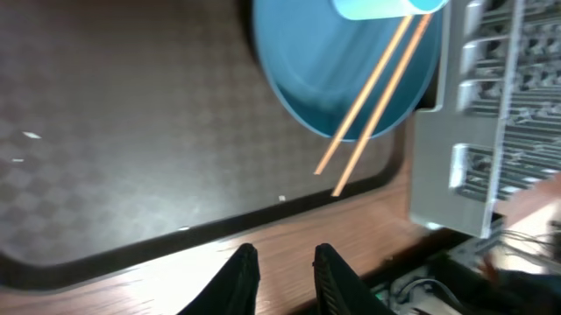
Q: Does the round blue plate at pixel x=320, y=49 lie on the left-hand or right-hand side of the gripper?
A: Right.
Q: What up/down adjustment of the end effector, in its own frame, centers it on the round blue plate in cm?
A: Up 4.5cm.
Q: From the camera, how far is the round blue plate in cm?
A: About 27.6cm.
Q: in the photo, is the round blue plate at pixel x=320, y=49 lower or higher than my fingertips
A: Higher.
